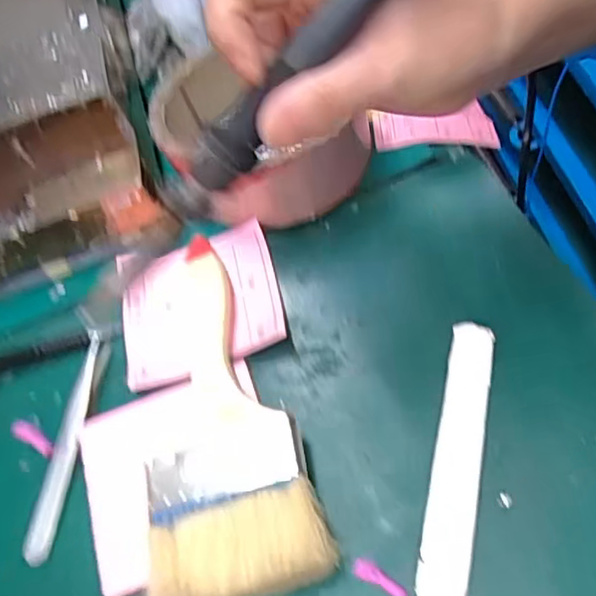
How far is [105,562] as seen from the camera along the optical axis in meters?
0.29

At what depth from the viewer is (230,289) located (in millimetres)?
355

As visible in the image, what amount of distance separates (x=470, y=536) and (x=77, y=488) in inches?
7.43

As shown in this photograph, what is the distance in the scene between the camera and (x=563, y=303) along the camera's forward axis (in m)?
0.31

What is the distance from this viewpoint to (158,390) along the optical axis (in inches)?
13.15

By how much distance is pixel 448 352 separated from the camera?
310mm

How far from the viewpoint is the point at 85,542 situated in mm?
309

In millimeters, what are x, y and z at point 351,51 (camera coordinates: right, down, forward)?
(20, -81, 204)

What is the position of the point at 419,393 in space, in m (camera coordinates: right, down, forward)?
(0.064, 0.049, 0.304)

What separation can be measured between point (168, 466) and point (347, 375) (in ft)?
0.31

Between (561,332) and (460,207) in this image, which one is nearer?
(561,332)

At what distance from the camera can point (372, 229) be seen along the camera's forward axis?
0.37 metres

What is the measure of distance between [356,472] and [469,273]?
12.5 centimetres

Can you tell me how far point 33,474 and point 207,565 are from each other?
0.12 m

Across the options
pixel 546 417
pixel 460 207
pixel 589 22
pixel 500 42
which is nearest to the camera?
pixel 500 42

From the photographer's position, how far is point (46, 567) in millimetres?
309

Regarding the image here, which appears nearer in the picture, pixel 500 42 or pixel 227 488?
pixel 500 42

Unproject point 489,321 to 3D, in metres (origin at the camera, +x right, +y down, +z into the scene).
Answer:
(0.104, 0.013, 0.312)

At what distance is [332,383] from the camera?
1.052 feet

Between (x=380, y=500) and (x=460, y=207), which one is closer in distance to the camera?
(x=380, y=500)

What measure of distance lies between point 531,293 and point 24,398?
275mm

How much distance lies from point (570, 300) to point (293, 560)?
0.19 metres

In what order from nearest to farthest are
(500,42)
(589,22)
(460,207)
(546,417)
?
(500,42)
(589,22)
(546,417)
(460,207)
